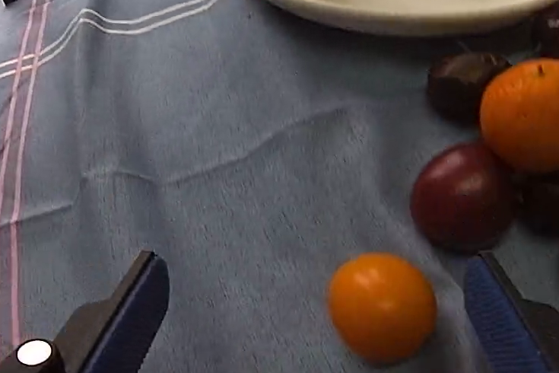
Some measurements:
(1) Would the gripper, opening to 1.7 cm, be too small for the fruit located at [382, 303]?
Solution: Yep
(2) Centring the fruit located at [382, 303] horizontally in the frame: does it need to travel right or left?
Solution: Left
